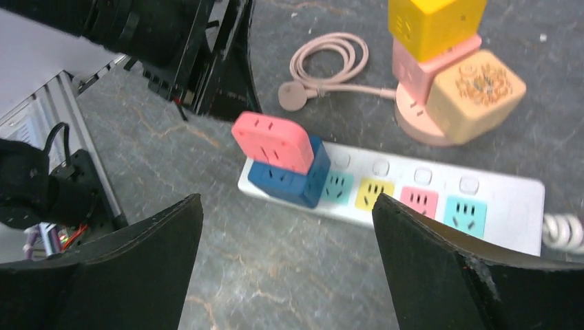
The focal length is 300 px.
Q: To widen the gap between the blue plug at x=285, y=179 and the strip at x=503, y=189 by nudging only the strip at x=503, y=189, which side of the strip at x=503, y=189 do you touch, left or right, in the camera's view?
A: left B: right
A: A
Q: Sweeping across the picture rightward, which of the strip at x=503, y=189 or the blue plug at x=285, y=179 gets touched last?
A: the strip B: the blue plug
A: A
